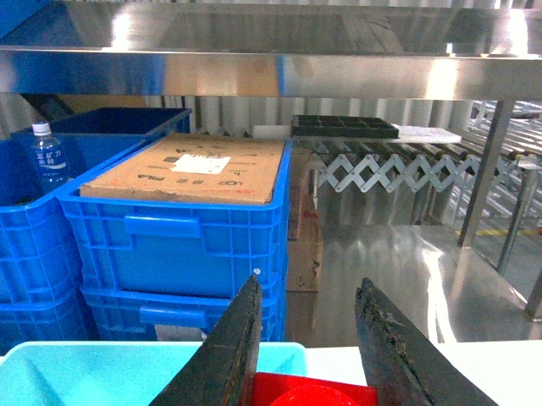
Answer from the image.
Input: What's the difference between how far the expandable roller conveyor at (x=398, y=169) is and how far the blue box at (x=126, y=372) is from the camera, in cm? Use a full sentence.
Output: With the blue box at (x=126, y=372) set to zero depth, the expandable roller conveyor at (x=398, y=169) sits at 102.4 centimetres.
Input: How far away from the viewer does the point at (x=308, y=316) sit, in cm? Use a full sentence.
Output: Looking through the camera, the point at (x=308, y=316) is about 94.0 centimetres away.
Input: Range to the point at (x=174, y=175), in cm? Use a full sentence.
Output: The camera sees the point at (x=174, y=175) at a depth of 59.5 centimetres.
